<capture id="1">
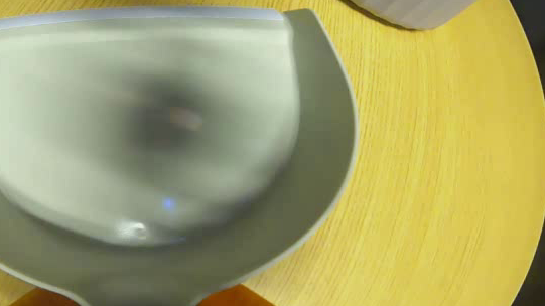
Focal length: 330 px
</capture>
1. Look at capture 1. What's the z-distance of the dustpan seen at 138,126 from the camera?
Approximately 14.6 cm.
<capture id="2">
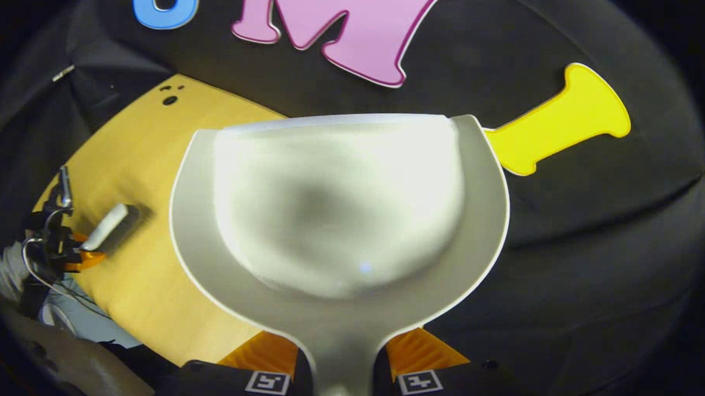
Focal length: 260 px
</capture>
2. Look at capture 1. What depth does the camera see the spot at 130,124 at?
Approximately 14.4 cm.
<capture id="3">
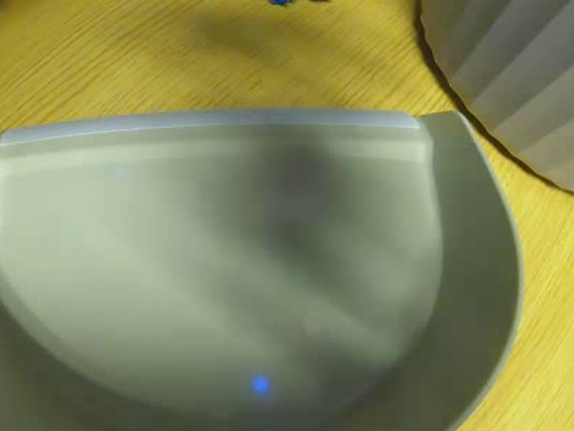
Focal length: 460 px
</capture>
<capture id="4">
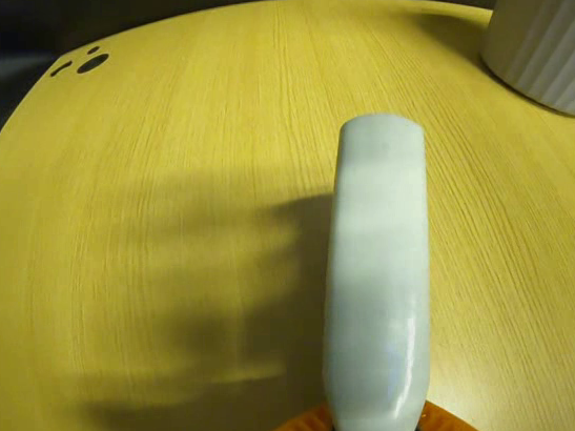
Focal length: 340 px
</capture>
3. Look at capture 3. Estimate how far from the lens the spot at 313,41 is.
Approximately 22.0 cm.
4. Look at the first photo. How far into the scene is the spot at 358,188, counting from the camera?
Approximately 19.0 cm.
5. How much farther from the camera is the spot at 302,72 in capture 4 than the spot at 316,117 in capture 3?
12.0 cm.
